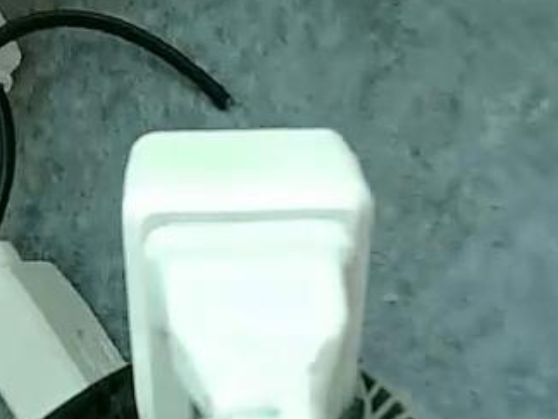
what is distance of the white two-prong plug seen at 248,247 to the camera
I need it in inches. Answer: 4.1 in.
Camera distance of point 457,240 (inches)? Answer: 7.7 in.
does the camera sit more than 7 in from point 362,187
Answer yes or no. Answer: No.
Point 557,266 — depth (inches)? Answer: 7.5 in.
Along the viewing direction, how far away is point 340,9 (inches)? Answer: 8.4 in.
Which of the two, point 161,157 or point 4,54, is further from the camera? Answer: Point 4,54.
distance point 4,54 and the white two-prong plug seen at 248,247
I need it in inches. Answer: 5.6 in.
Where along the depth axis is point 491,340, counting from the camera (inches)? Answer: 7.5 in.
